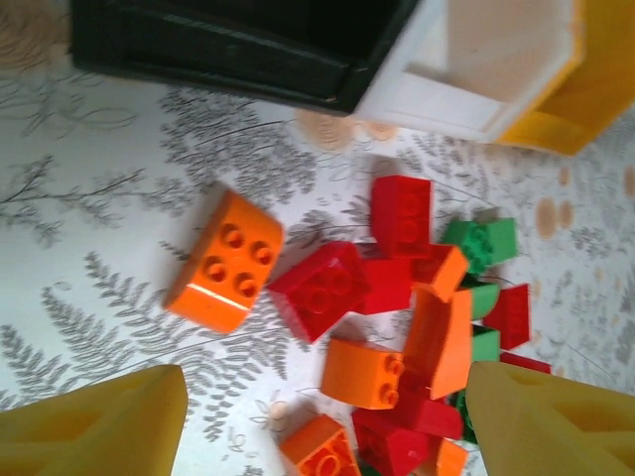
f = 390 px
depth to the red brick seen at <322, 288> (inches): 7.8
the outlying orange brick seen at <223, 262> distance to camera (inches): 6.6
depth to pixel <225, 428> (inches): 7.5
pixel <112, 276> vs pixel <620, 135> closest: pixel <112, 276>
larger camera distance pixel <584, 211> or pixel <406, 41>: pixel <584, 211>
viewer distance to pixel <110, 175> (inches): 6.3
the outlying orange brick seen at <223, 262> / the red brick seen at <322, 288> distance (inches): 2.1
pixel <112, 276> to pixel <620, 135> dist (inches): 22.0
